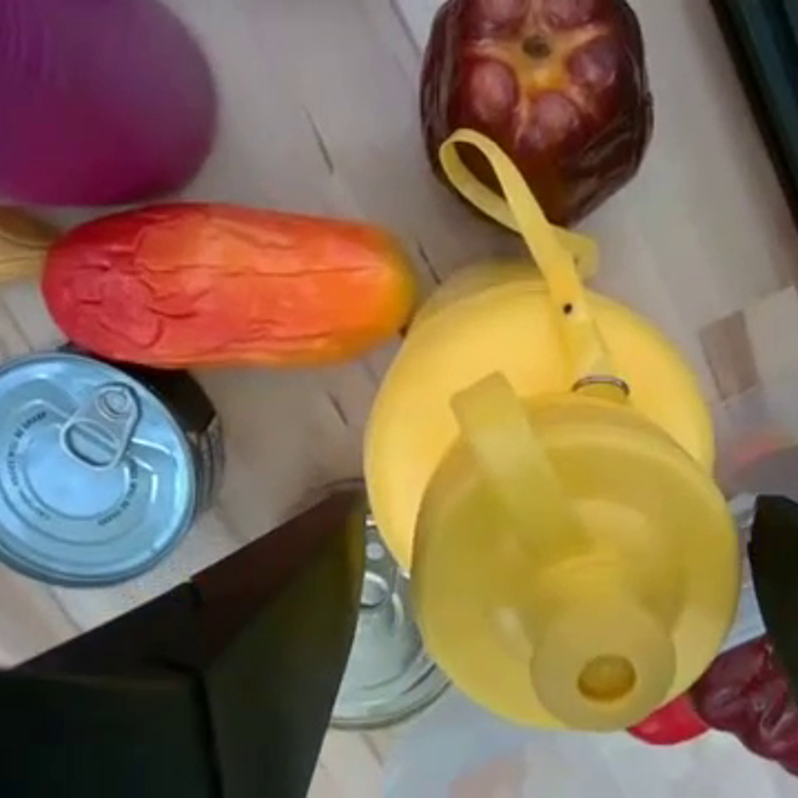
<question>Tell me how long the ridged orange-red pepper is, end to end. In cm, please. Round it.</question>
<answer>Roughly 11 centimetres at its longest.</answer>
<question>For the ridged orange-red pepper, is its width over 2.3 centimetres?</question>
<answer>Yes.</answer>
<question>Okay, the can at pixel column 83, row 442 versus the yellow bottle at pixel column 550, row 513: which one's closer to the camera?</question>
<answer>Should be the yellow bottle.</answer>
